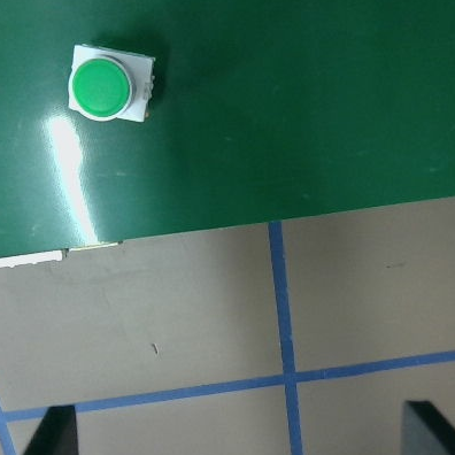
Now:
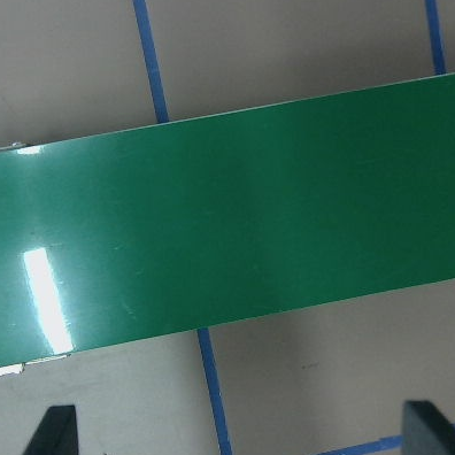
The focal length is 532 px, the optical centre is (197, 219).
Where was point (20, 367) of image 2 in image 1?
[58, 254]
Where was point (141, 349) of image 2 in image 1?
[199, 236]
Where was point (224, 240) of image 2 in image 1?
[325, 108]
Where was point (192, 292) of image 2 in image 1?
[277, 173]
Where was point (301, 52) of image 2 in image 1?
out of view
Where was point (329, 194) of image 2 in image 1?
out of view
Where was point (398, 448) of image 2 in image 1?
out of view
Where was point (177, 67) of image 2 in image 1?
out of view
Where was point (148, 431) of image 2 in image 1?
[202, 324]
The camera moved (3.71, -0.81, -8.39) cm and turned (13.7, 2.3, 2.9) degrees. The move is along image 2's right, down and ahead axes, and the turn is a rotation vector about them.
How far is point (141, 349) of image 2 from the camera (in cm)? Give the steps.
Same point in image 1: (199, 236)
Lens distortion: small
Corrected for the turn = (199, 236) rotated by (-13.7, -2.3, -2.9) degrees = (181, 367)
Parallax in x = 181 - 141 = 40 px
Pixels from centre = 181 - 197 = -16 px
Depth = (focal length · move right - pixels from centre · move ahead) / parallax = (532 · 3.71 - (-16) · (-8.39)) / 40 = (1973.72 - 134.24) / 40 = 1839.48 / 40 = 46.0 cm
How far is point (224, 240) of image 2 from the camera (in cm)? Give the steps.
Same point in image 1: (325, 108)
Lens distortion: small
Corrected for the turn = (325, 108) rotated by (-13.7, -2.3, -2.9) degrees = (298, 232)
Parallax in x = 298 - 224 = 74 px
Pixels from centre = 298 - 197 = 101 px
Depth = (focal length · move right - pixels from centre · move ahead) / parallax = (532 · 3.71 - 101 · (-8.39)) / 74 = (1973.72 - (-847.39)) / 74 = 2821.11 / 74 = 38.1 cm
